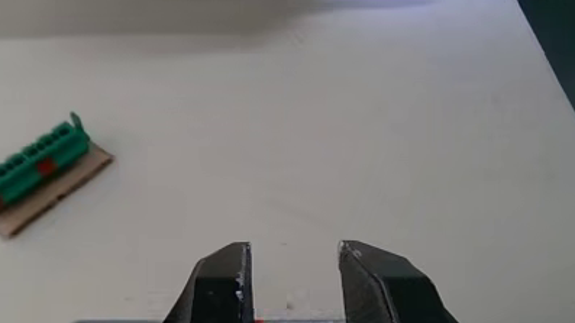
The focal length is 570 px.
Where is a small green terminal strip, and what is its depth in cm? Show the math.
Location: (61, 147)
Edges: (22, 150), (43, 181)
Span in pixels = sqrt((43 - 22)^2 + (181 - 150)^2) = 37 px
Physical span ≈ 1.4 cm
Depth = focal length * physical span / span in pixels = 570 * 1.4 / 37 = 21.6 cm
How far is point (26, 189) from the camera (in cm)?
21.1
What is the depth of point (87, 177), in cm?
22.5
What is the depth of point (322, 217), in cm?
21.7
